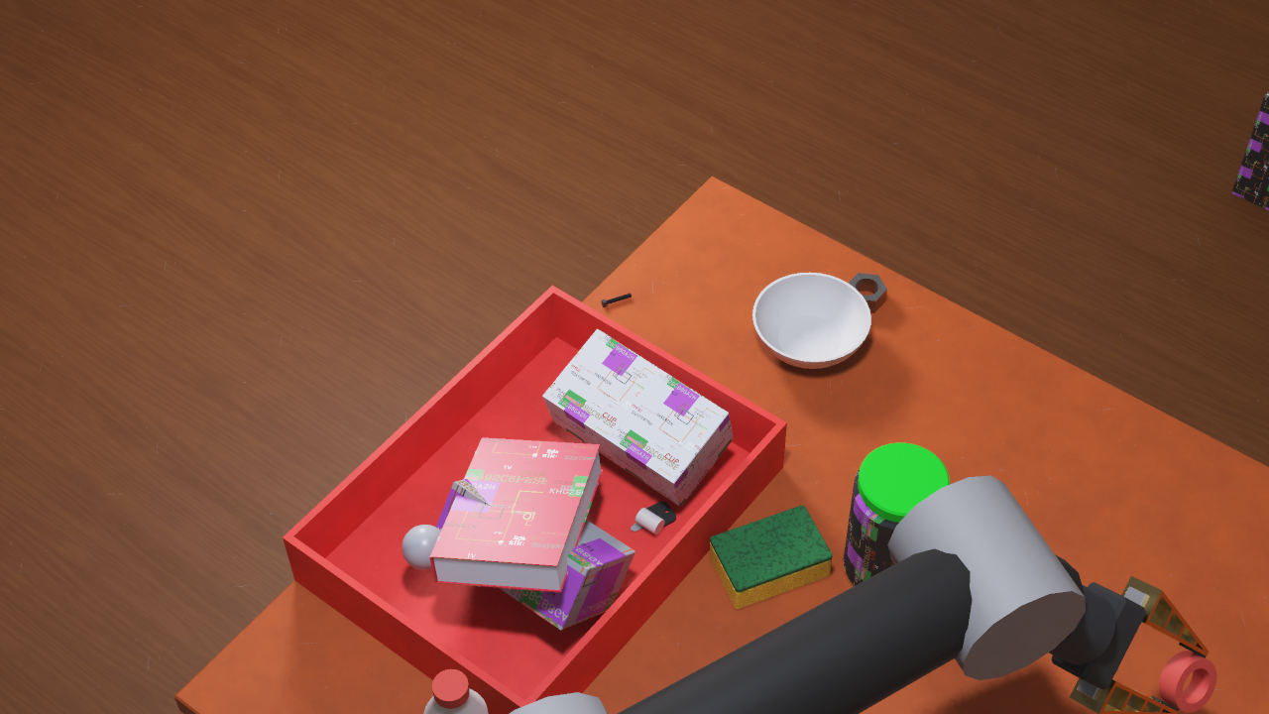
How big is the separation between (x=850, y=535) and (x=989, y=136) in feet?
4.875

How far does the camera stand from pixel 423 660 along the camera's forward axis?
1.684 metres

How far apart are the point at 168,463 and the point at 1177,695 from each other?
158.7 cm

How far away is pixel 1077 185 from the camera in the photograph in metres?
2.972

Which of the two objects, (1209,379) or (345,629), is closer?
(345,629)

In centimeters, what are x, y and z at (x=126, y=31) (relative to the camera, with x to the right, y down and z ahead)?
(-90.6, -58.1, 324.7)

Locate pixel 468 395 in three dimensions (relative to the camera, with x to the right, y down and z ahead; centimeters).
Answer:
(-17.0, 3.9, 186.5)

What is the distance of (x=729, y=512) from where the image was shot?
1.784 metres

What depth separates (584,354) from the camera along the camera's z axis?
5.961 feet

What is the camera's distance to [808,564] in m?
1.737

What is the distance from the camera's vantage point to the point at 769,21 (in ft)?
10.638

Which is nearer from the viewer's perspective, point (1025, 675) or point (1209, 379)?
point (1025, 675)

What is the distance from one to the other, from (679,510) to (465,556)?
0.268m

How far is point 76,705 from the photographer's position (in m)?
2.389

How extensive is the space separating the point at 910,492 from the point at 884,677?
370 mm

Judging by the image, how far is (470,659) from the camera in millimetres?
1713

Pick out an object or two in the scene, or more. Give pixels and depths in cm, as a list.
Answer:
- book (519,516): 167.8 cm
- ball (419,545): 168.8 cm

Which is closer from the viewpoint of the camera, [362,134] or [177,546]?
[177,546]
